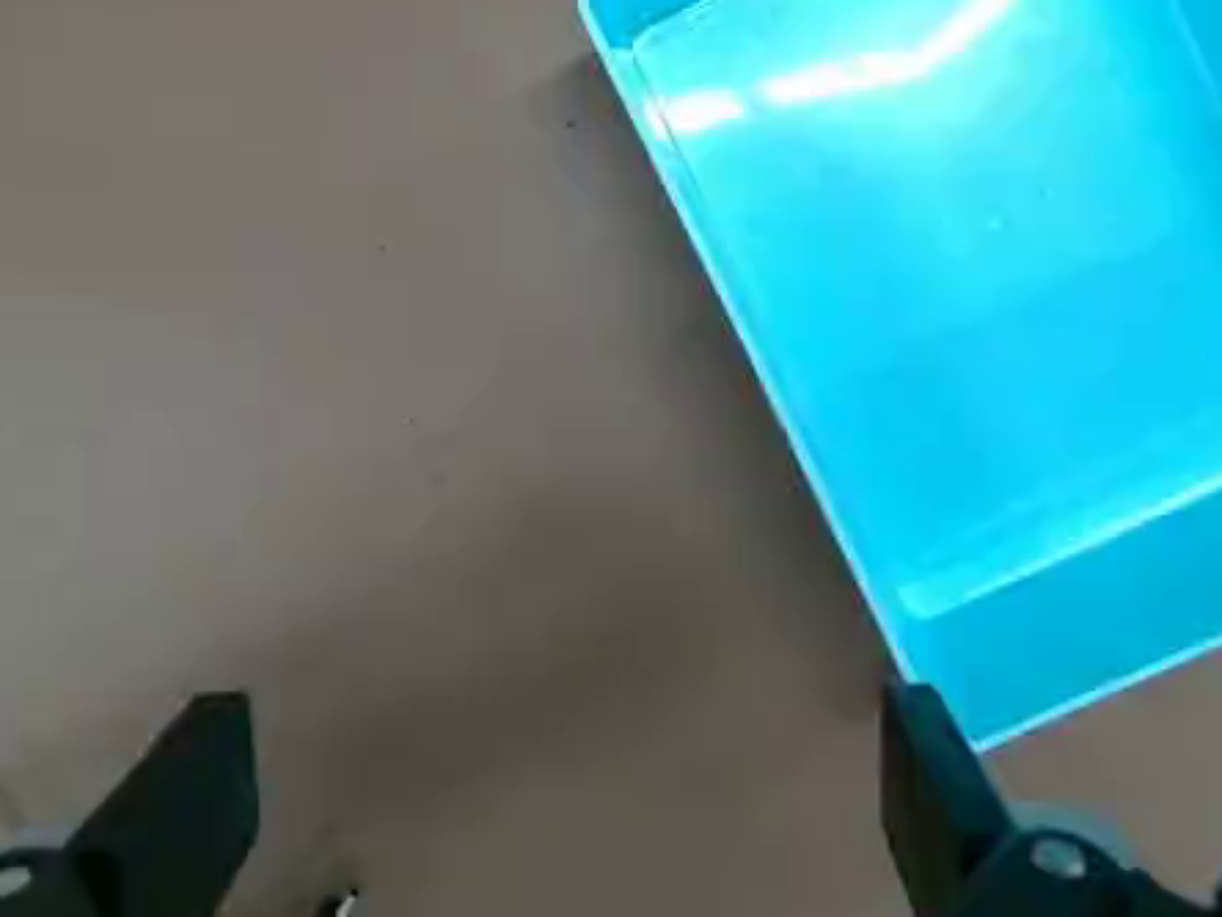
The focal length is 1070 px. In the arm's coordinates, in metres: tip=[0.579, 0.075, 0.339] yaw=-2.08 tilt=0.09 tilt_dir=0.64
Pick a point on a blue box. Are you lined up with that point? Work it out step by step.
Blue box: pixel (1047, 320)
Going straight down, the gripper lands at: (680, 382)
Gap right in the image ≈ 0.164 m
Gap up in the image ≈ 0.027 m
Image right, in the arm's axes = (cos(yaw), sin(yaw)) = (cos(-2.08), sin(-2.08)) = (-0.487, -0.873)
Image up, in the arm's axes = (-sin(yaw), cos(yaw)) = (0.873, -0.487)
Move = gap right · image right + gap up · image up = 0.164 · (-0.487, -0.873) + 0.027 · (0.873, -0.487) = (-0.056, -0.156) m
New position = tip + move = (0.579, 0.075) + (-0.056, -0.156) = (0.523, -0.081) m
Distance to move = √((-0.056)² + (-0.156)²) = 0.166 m
Lined up (within 0.02 m)? 0.166 ≥ 0.02, so no
